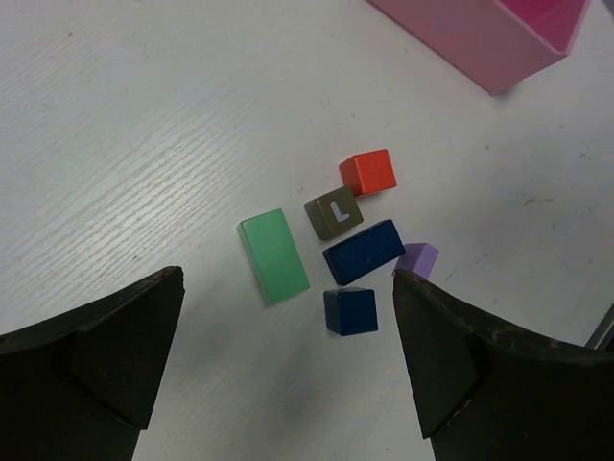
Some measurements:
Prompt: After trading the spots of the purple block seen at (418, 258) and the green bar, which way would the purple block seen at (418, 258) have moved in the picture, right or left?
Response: left

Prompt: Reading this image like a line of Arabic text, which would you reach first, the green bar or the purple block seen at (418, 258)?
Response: the purple block

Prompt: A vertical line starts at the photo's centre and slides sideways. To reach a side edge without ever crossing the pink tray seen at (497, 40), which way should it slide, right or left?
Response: left

